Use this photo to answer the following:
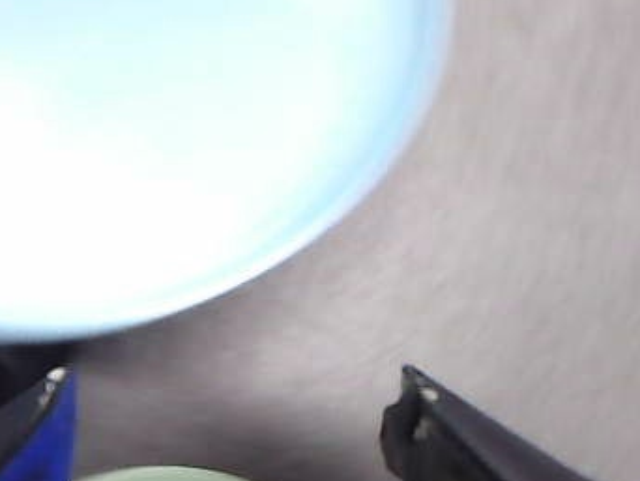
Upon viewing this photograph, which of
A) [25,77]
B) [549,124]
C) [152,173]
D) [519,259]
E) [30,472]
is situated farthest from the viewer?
[549,124]

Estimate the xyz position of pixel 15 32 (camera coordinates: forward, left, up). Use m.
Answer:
(0.275, 0.101, 0.069)

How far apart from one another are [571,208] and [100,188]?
0.179 metres

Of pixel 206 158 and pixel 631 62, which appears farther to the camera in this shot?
pixel 631 62

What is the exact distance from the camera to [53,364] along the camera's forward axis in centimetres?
35.8

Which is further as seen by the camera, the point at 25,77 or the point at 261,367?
the point at 261,367

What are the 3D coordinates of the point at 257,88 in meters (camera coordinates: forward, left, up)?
(0.321, 0.024, 0.058)

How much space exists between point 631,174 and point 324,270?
12.3 cm

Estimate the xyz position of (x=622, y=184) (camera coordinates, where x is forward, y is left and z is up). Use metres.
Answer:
(0.338, -0.114, 0.022)

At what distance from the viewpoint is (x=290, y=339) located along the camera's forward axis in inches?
13.45

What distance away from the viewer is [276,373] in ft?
1.107

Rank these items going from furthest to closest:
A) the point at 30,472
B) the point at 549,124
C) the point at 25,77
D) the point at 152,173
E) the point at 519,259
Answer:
the point at 549,124 > the point at 519,259 > the point at 152,173 > the point at 25,77 > the point at 30,472

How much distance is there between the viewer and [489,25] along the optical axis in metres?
0.390

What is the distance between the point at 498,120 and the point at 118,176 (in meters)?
0.164

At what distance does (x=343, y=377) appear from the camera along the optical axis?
0.329 metres

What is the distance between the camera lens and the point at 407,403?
0.420 feet

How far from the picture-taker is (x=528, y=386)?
0.309 meters

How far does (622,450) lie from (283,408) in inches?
4.66

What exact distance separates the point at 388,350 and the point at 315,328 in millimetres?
31

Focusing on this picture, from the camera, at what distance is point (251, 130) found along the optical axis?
0.320 m

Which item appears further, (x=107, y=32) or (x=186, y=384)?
(x=186, y=384)

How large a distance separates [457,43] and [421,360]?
15.0 centimetres

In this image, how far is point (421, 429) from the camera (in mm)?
118
